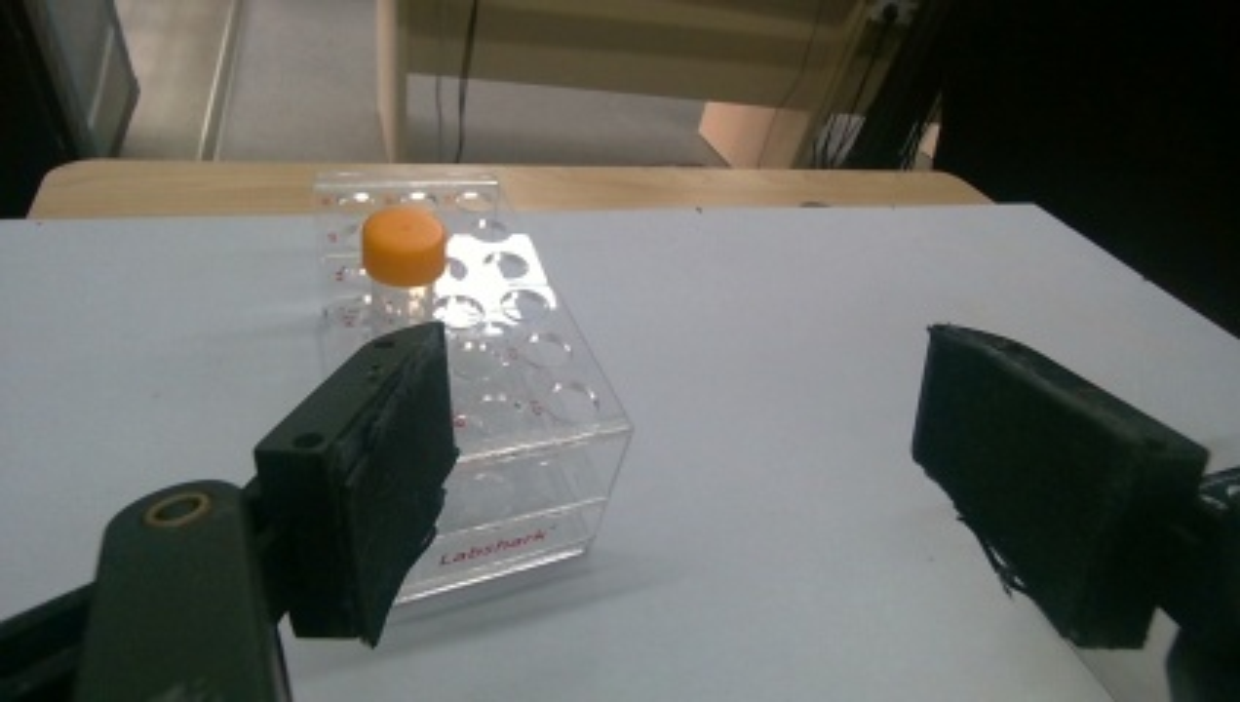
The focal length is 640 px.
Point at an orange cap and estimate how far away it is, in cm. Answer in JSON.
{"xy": [402, 229], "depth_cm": 15.9}
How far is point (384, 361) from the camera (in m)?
0.083
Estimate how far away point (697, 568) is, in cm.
24.6
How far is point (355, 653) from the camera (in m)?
0.197
